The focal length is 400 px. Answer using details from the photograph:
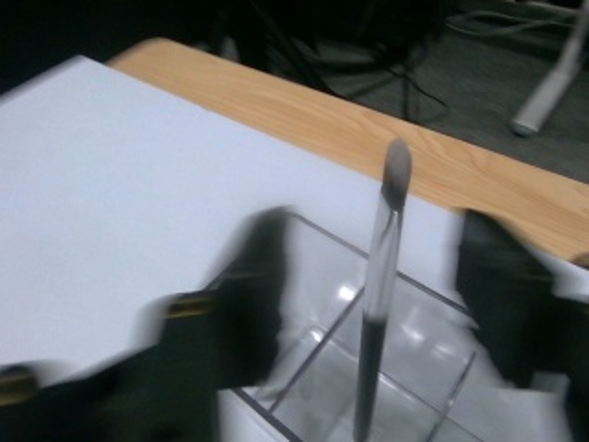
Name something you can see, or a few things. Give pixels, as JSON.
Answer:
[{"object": "clear organizer", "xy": [311, 369]}, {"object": "brush", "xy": [381, 277]}]

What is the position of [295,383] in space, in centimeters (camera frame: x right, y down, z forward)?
(0.1, 8.6, 21.3)

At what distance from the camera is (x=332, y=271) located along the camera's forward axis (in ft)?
0.84

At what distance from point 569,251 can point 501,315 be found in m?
0.24

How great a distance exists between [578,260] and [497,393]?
123 mm

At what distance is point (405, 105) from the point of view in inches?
52.66

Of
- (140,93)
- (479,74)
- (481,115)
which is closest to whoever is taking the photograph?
(140,93)

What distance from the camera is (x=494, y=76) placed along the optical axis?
1378 mm

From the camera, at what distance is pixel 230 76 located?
454mm

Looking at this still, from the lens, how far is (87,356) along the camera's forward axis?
0.799ft

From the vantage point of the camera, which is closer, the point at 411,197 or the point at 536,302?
the point at 536,302

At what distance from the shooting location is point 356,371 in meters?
0.21

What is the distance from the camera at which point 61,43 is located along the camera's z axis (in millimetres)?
1012

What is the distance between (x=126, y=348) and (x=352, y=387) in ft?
0.44

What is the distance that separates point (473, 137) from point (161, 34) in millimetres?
1008

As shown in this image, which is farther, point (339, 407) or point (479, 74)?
point (479, 74)

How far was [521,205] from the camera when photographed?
0.29 metres

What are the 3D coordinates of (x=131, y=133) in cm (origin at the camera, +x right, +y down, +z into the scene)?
(-14.5, -7.9, 37.3)
